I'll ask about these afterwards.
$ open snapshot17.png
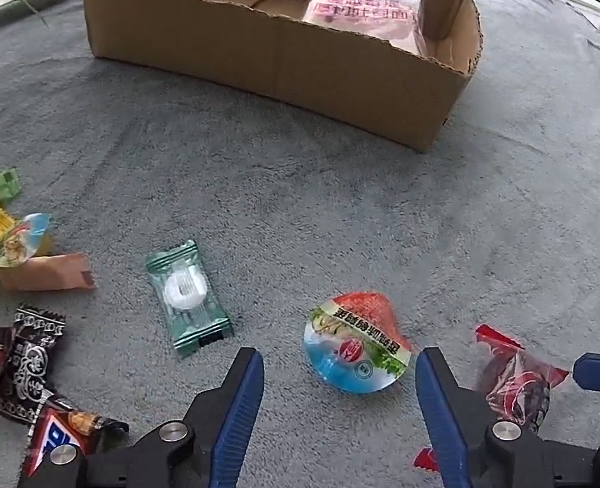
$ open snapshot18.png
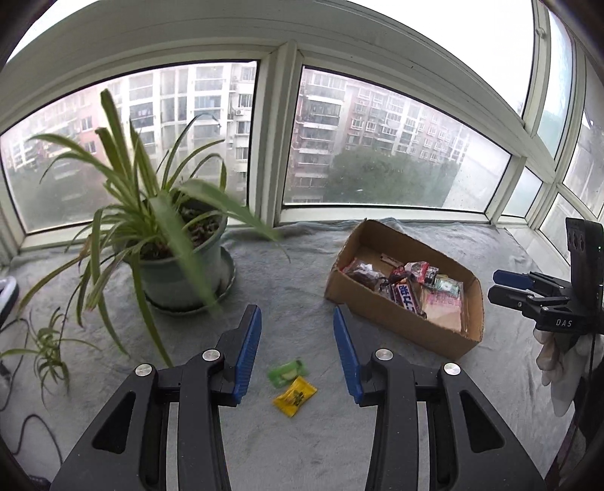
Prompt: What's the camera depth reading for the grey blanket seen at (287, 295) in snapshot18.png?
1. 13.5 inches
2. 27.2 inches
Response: 1. 13.5 inches

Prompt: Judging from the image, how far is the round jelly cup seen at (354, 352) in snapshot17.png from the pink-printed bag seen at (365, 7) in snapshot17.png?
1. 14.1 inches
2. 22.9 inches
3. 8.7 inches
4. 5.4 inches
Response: 3. 8.7 inches

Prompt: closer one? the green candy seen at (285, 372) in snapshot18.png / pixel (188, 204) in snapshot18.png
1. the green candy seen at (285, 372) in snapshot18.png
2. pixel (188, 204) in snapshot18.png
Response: 1. the green candy seen at (285, 372) in snapshot18.png

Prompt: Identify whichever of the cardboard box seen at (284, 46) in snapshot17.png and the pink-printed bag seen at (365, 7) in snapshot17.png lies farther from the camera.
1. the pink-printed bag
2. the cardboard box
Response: 1. the pink-printed bag

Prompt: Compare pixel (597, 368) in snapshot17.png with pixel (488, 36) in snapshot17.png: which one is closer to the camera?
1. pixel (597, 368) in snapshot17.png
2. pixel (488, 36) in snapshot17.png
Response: 1. pixel (597, 368) in snapshot17.png

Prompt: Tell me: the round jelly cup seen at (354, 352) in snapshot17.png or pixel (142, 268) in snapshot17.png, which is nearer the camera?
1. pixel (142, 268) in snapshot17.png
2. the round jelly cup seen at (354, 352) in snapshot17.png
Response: 2. the round jelly cup seen at (354, 352) in snapshot17.png

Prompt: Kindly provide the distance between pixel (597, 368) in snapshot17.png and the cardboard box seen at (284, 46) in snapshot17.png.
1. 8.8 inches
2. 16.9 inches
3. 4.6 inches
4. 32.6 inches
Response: 1. 8.8 inches

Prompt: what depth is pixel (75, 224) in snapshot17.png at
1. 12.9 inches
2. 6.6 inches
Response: 2. 6.6 inches

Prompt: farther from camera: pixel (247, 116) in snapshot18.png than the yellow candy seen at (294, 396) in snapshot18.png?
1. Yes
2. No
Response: 1. Yes

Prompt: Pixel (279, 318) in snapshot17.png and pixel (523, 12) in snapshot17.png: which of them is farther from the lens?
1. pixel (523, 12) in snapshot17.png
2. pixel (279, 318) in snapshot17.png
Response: 1. pixel (523, 12) in snapshot17.png

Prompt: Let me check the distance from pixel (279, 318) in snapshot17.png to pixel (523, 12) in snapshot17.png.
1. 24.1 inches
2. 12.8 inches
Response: 1. 24.1 inches

